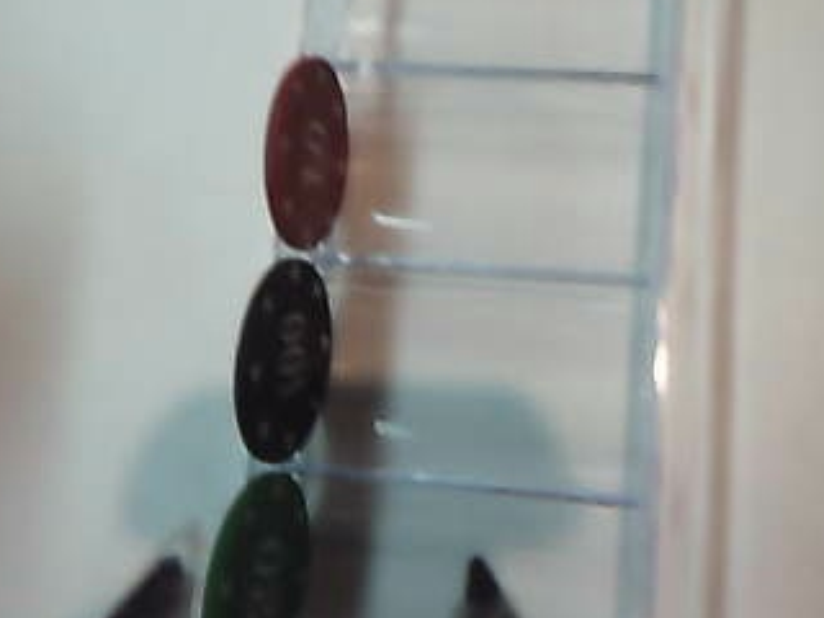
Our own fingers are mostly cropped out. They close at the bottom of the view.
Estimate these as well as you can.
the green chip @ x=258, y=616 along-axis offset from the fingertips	3 inches
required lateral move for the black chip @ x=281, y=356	Left
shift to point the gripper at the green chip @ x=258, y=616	Left: 1 inch / down: 4 inches
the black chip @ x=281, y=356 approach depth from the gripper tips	4 inches
